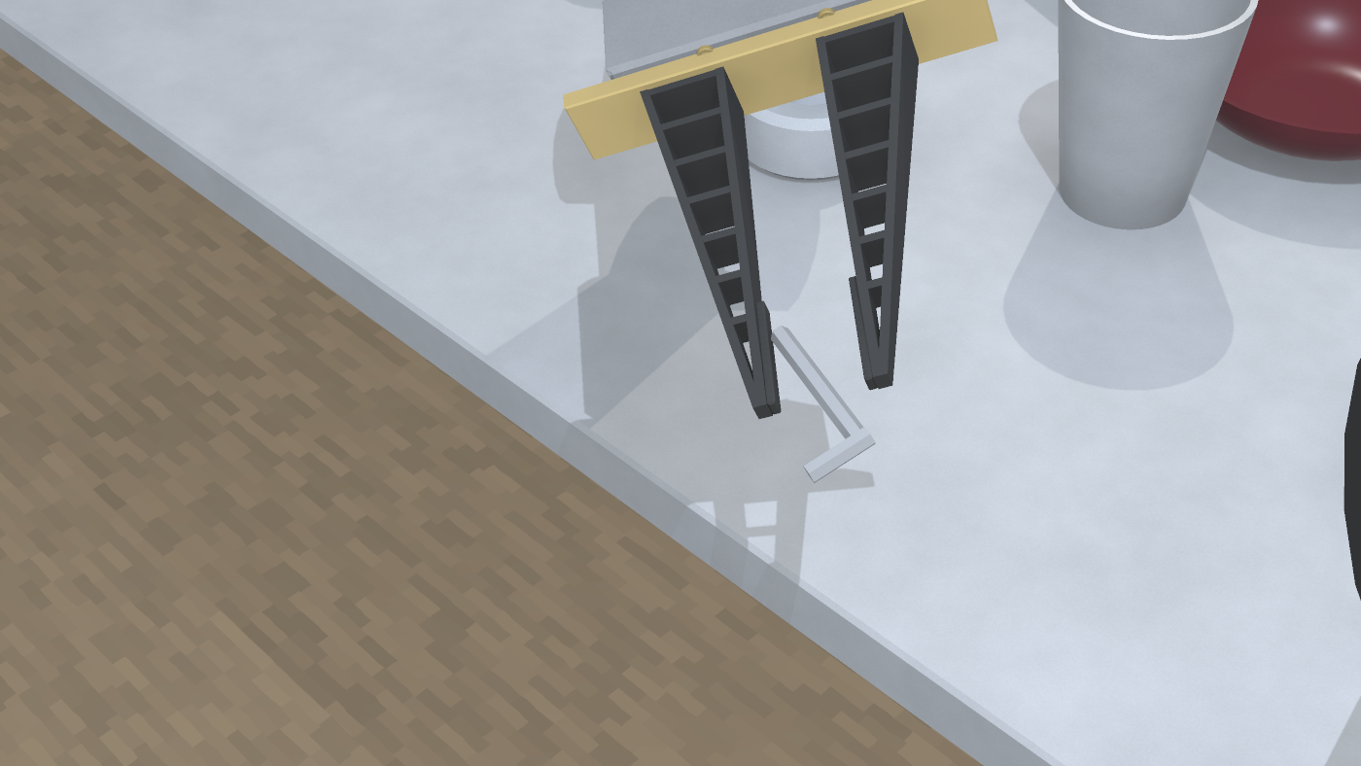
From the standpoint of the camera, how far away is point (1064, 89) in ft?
2.522

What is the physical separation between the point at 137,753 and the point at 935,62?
0.913 meters

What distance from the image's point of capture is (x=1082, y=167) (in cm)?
78.3

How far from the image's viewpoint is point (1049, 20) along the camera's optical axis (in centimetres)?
92.9

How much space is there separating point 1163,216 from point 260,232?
431 mm

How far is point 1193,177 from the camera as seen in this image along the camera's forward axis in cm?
78.9

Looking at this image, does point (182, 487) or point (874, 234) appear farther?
point (182, 487)

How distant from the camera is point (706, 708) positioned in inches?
56.90

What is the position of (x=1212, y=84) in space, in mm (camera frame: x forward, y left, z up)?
(739, -226, 127)

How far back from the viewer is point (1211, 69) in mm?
731

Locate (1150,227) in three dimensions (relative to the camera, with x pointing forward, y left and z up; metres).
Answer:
(0.796, -0.215, 0.071)

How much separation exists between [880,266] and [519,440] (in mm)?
941

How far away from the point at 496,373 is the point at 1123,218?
292mm

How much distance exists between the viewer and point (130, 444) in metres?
1.699

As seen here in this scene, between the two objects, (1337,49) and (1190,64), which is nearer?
(1190,64)

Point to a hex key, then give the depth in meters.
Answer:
(828, 402), 0.401 meters

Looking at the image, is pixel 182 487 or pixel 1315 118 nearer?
pixel 1315 118

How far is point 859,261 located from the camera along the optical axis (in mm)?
419
